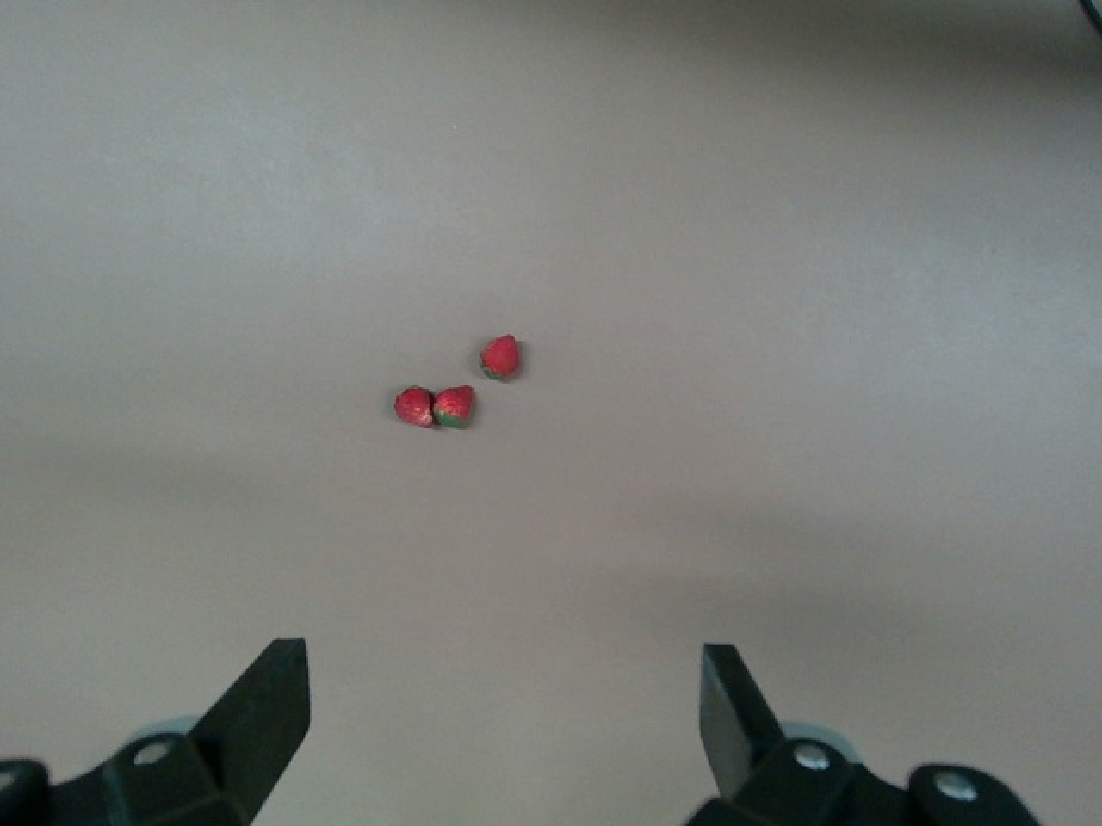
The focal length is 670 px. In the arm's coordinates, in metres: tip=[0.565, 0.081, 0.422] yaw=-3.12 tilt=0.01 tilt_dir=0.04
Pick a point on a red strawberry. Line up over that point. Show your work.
Red strawberry: pixel (500, 360)
Spot straight below the gripper: (544, 427)
Gap right in the picture ≈ -0.036 m
Gap up in the picture ≈ 0.060 m
Picture right, in the arm's axes = (cos(yaw), sin(yaw)) = (cos(-3.12), sin(-3.12)) = (-1.000, -0.022)
Picture up, in the arm's axes = (-sin(yaw), cos(yaw)) = (0.022, -1.000)
Move = gap right × picture right + gap up × picture up = -0.036 × (-1.000, -0.022) + 0.060 × (0.022, -1.000) = (0.037, -0.059) m
Target = tip + move = (0.565, 0.081) + (0.037, -0.059) = (0.602, 0.022) m
Length of the move = √(0.037² + (-0.059)²) = 0.070 m
Lined up before moving (within 0.02 m)? 0.070 ≥ 0.02, so no
